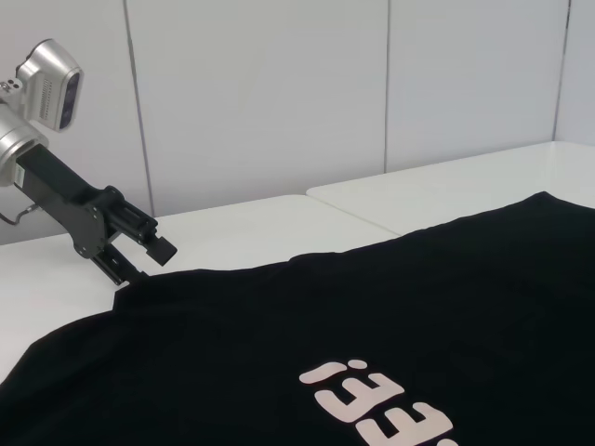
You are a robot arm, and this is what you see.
The white panelled wall at (280,93) appears at a camera distance of 820mm.
The distance of the white panelled wall at (280,93) from pixel (138,371) is about 524mm.
From the look of it, pixel (5,372) is 408mm from the camera.
The distance from the camera to pixel (69,153) is 723mm.
From the camera's viewpoint, the closer of pixel (220,306) and pixel (138,371) is pixel (138,371).
